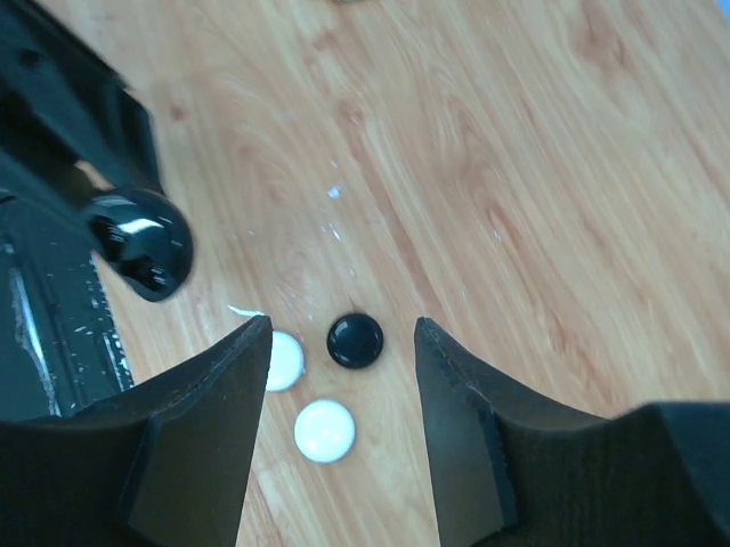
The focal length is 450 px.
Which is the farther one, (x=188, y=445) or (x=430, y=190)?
(x=430, y=190)

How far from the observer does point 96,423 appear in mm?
62

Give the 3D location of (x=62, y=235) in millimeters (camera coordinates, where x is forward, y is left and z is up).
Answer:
(399, 272, 32)

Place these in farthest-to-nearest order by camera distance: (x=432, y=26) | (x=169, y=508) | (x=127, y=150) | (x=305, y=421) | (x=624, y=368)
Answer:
(x=432, y=26) > (x=624, y=368) > (x=305, y=421) > (x=127, y=150) > (x=169, y=508)

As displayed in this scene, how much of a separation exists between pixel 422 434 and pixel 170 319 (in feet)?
0.793

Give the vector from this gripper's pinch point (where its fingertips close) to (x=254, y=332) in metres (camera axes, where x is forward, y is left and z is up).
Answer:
(-0.020, 0.025, 0.002)

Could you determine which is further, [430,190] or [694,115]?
[694,115]

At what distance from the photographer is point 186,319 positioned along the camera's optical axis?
39.0 cm

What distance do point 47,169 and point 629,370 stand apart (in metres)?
0.455

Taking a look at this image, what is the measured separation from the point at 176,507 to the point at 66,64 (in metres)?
0.193

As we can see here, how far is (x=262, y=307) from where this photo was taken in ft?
1.300

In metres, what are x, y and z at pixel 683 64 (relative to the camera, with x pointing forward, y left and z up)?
(0.470, -0.345, 0.221)

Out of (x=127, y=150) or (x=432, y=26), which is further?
(x=432, y=26)

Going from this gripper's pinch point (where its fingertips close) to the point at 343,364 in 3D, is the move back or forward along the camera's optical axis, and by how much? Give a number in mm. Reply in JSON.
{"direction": "forward", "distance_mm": 224}

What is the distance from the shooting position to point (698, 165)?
446 mm

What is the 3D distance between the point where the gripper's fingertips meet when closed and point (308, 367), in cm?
25.0

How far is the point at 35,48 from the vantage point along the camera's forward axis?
16.5 cm

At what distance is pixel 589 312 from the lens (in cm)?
40.9

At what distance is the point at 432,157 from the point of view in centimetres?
43.4

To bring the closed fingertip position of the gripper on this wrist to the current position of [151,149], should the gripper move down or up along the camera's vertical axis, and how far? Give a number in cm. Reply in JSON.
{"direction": "up", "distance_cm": 8.0}

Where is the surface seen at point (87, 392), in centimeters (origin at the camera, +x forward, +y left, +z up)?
(37.3, 23.3, -10.4)

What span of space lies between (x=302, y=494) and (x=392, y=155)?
315 millimetres

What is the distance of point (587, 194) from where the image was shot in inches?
17.08

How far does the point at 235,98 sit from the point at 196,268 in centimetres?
17.4

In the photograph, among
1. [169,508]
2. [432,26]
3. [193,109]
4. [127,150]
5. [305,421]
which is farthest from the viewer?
[432,26]

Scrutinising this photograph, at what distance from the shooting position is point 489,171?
0.434 metres

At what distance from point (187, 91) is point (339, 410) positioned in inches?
13.33
